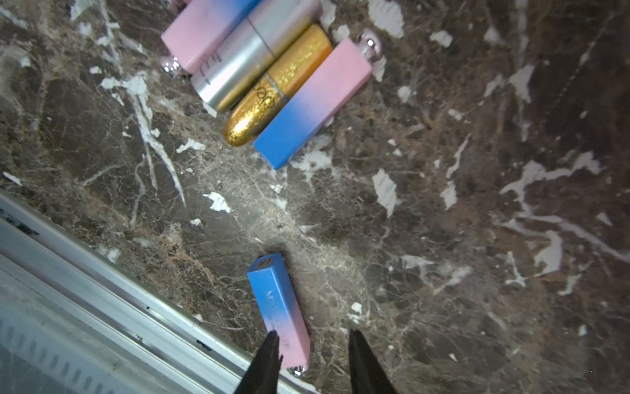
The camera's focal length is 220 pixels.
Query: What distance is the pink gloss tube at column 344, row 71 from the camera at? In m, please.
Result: 0.109
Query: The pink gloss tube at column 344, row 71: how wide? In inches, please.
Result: 0.8
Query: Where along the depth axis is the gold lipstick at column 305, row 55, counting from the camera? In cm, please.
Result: 11.2
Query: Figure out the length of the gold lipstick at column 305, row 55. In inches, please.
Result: 2.9
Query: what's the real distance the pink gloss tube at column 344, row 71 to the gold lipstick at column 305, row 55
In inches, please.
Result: 0.9
